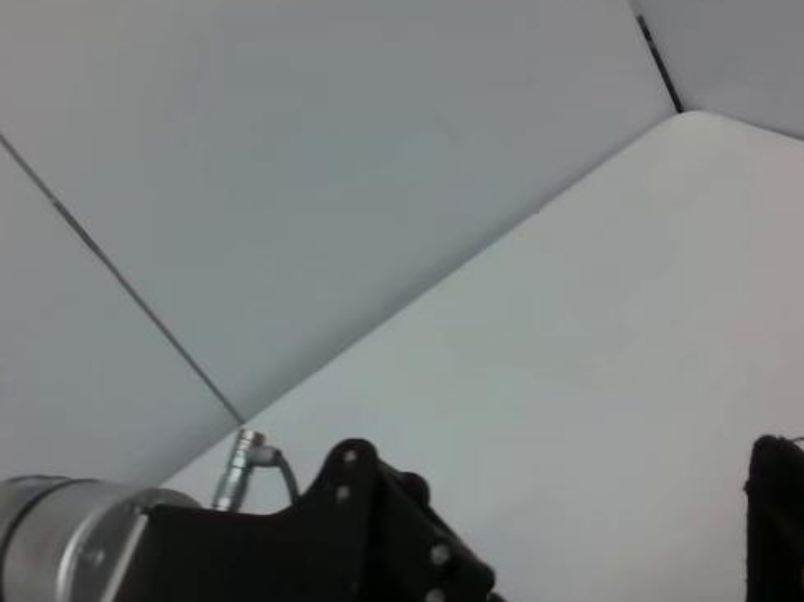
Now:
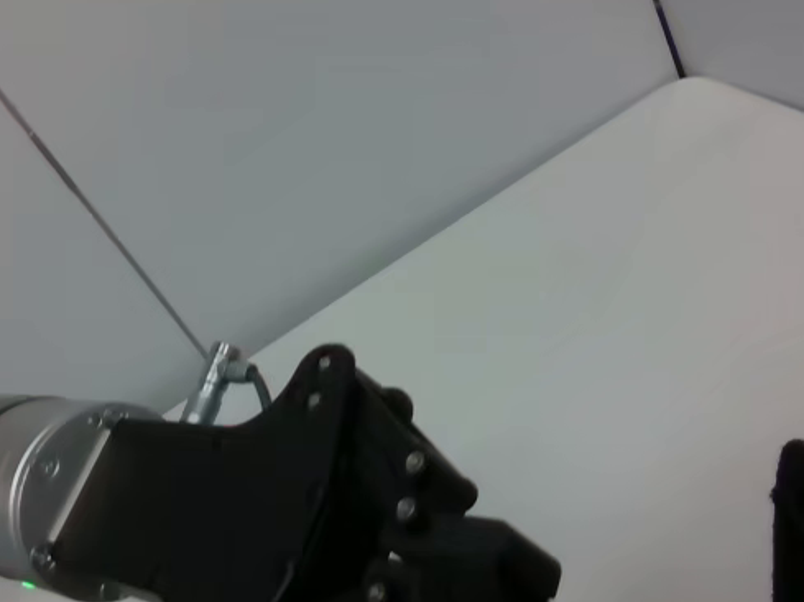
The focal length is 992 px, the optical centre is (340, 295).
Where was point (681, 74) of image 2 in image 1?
[679, 110]
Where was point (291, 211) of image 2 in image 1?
[303, 262]
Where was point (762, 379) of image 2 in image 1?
[769, 403]
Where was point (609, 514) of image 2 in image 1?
[624, 544]
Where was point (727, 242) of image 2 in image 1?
[730, 271]
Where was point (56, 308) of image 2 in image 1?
[78, 368]
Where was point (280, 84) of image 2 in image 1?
[285, 140]
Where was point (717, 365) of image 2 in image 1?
[725, 392]
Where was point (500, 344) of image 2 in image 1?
[512, 382]
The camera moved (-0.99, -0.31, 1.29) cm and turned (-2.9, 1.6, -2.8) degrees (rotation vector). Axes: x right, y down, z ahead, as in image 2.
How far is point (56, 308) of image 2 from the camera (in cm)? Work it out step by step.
Same point in image 1: (78, 368)
Lens distortion: small
Without the rotation = (78, 368) rotated by (2.9, -1.6, 2.8) degrees = (47, 304)
Parallax in x = 47 - 56 = -9 px, too small to triangulate
Estimated depth ≈ 69.1 cm
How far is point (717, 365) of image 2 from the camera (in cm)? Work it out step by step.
Same point in image 1: (725, 392)
Lens distortion: small
Without the rotation = (725, 392) rotated by (2.9, -1.6, 2.8) degrees = (688, 359)
Parallax in x = 688 - 717 = -29 px
Pixels from centre = 688 - 340 = 348 px
Depth = (focal length * move right - pixels from centre * move ahead) / parallax = (992 * (-0.99) - 348 * 1.29) / (-29) = (-982.08 - 448.92) / (-29) = -1431 / (-29) = 49.3 cm
